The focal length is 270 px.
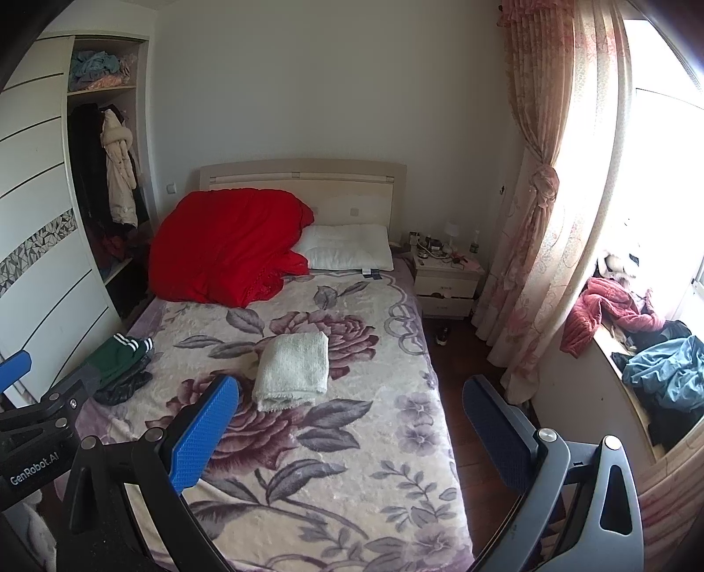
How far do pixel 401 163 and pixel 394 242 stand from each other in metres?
0.560

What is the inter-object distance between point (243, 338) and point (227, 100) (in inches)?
61.46

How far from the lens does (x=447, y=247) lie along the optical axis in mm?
1821

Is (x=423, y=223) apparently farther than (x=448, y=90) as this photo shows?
Yes

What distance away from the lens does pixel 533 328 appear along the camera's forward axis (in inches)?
47.45

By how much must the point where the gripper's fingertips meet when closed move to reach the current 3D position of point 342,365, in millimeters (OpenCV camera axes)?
(-19, 230, 937)

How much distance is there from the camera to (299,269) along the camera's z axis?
57.93 inches

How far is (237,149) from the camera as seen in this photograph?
5.057 feet

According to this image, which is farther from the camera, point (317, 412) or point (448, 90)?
point (448, 90)

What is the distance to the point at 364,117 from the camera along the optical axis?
141.6 cm

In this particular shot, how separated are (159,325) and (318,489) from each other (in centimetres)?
110.8

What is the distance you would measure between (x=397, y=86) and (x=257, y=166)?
1049 mm

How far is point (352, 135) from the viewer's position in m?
1.492

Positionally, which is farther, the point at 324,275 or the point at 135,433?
the point at 324,275

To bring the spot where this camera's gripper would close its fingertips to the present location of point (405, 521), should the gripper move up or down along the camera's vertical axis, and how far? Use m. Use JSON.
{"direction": "down", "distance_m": 0.620}

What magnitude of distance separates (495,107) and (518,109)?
0.487 metres

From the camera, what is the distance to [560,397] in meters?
1.031

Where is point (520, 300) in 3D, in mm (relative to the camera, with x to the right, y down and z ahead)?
(984, 8, 1308)

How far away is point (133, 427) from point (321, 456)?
2.499 feet

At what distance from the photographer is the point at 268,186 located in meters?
1.618

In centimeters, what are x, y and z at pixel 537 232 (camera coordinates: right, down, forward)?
(96.7, -33.9, 109.6)

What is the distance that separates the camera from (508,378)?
1386 mm

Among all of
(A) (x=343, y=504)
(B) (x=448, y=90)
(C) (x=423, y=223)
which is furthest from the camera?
(C) (x=423, y=223)

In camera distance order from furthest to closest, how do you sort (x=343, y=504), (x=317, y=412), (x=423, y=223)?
(x=423, y=223)
(x=317, y=412)
(x=343, y=504)

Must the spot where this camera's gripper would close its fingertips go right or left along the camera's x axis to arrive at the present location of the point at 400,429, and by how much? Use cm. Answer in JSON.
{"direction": "right", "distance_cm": 18.5}

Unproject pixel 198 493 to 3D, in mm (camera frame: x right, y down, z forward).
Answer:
(-463, 608, 584)

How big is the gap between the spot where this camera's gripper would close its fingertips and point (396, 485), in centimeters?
78.5
